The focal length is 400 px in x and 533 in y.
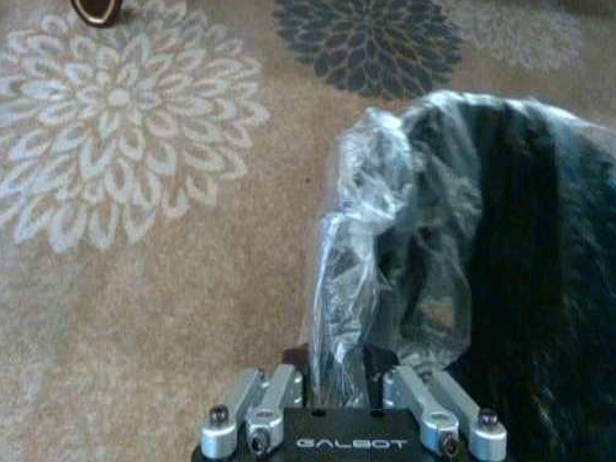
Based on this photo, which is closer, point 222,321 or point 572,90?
point 222,321

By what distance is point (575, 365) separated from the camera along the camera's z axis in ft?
0.81

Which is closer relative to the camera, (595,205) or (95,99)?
(595,205)

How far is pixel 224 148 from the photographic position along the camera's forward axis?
60.1 centimetres

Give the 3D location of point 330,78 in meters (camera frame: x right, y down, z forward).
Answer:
(0.039, -0.202, 0.703)

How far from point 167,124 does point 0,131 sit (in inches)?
8.91

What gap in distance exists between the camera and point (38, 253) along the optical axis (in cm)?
48.9

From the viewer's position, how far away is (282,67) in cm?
70.5

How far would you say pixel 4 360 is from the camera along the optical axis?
0.43m

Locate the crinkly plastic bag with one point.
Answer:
(379, 251)

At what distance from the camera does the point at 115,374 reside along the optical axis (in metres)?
0.43

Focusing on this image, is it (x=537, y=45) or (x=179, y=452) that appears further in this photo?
(x=537, y=45)

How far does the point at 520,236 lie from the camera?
253 millimetres

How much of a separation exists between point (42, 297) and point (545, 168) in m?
0.51

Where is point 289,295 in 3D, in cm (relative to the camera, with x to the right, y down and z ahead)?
(-2.3, 6.0, 49.6)

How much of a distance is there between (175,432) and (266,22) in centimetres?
57.7

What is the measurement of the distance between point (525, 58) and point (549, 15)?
0.584 feet

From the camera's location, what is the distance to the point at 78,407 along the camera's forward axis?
1.348ft
